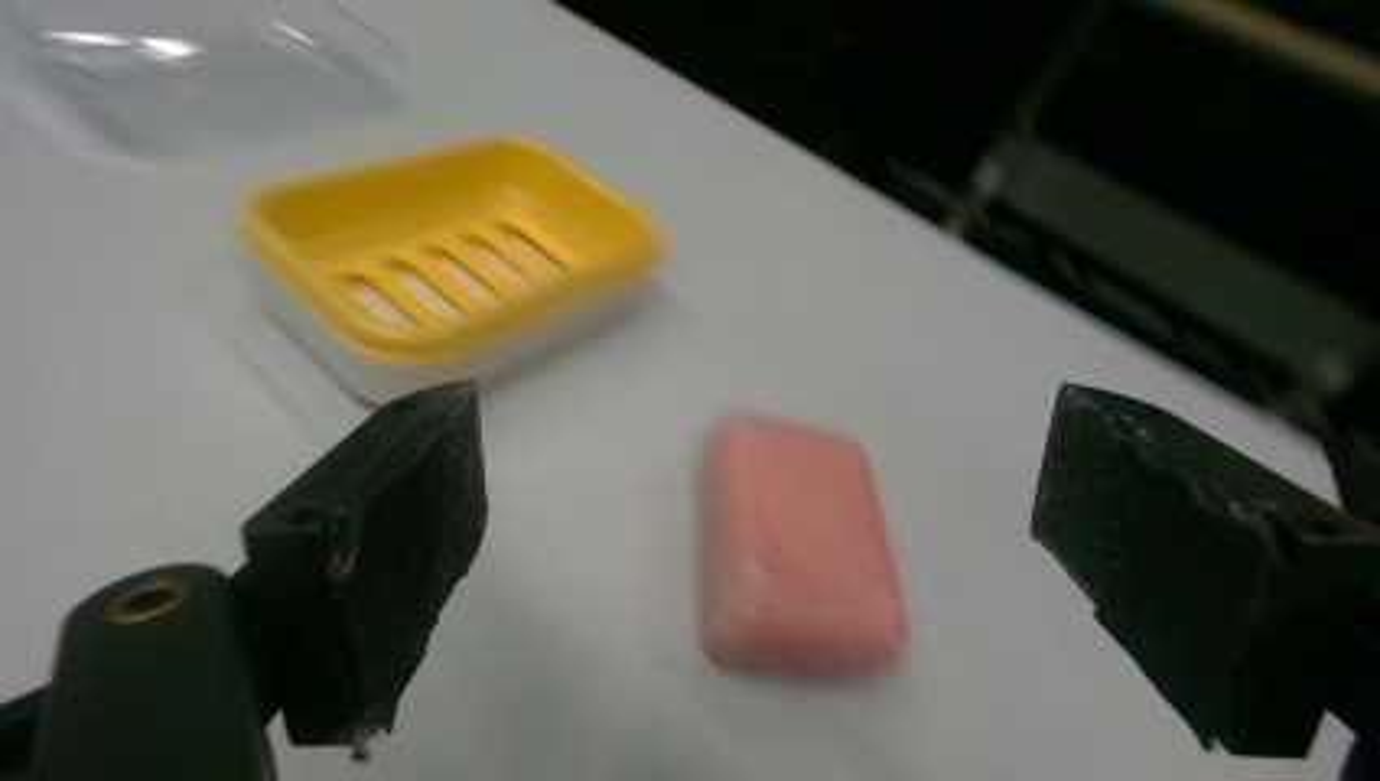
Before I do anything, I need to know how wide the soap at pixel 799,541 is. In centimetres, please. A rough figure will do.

I'd say 5 centimetres.

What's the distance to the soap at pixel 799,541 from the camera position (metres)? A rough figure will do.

Roughly 0.20 metres from the viewpoint.

